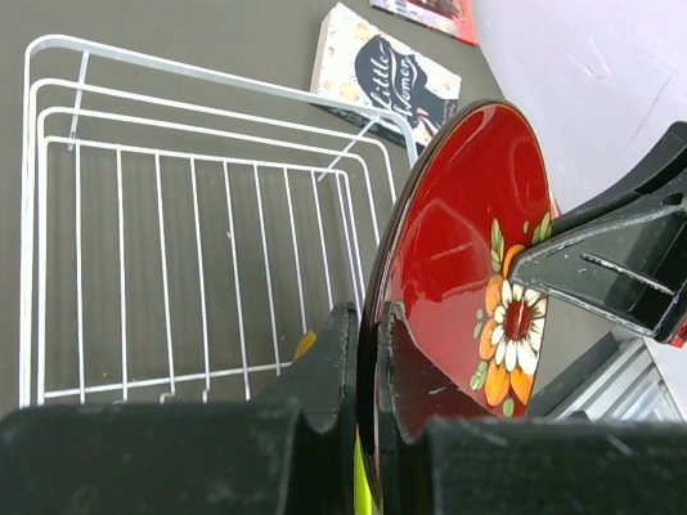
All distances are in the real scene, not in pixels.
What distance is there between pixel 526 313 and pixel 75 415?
0.236 meters

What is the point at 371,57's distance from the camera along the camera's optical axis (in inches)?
23.62

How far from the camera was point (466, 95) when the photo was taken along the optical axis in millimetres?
719

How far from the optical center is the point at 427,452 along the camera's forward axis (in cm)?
3.2

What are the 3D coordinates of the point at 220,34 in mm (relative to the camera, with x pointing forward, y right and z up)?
(531, -130, 236)

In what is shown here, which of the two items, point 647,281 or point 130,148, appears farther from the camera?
point 130,148

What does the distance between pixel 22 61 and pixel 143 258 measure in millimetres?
191

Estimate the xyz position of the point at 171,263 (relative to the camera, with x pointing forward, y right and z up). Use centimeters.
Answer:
(43.3, -14.5, -0.5)

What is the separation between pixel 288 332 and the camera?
0.467 meters

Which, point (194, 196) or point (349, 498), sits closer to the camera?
point (349, 498)

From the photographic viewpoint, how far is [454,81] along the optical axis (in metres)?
0.666

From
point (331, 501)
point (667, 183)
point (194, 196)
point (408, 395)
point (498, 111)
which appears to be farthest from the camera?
point (194, 196)

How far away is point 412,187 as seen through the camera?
0.138 m

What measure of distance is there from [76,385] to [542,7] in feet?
2.476

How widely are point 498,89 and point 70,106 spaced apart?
0.599 meters

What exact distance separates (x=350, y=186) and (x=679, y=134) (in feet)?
1.173

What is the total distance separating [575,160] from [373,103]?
0.356 metres

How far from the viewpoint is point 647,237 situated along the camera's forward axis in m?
0.231

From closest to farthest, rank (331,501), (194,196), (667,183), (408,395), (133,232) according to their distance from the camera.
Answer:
(331,501)
(408,395)
(667,183)
(133,232)
(194,196)

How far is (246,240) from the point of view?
0.474m

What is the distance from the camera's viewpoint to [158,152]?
0.453 m

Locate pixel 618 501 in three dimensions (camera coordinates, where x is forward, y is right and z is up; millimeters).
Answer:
(30, 17, -15)

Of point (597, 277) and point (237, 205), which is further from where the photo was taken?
point (237, 205)
